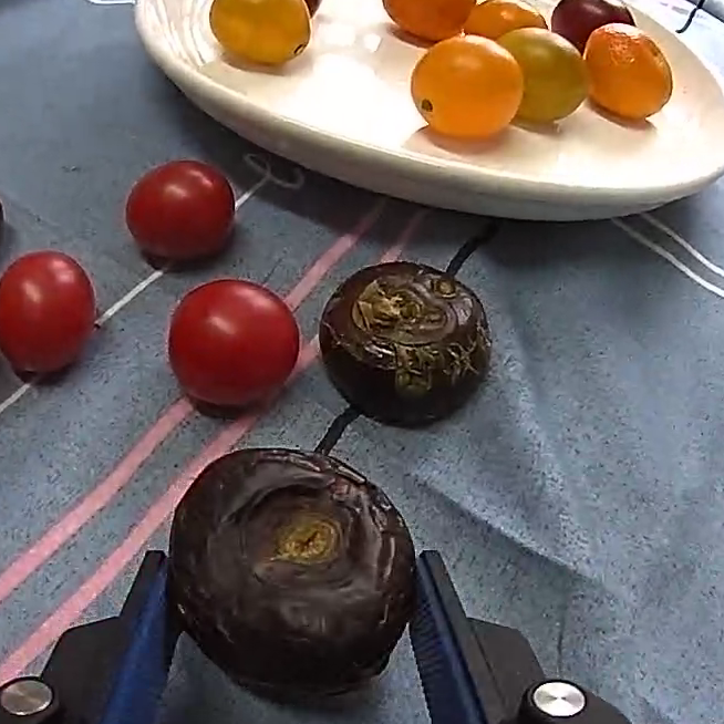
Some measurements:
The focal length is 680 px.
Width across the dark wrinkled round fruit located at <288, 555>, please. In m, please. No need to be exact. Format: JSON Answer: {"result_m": 0.04}
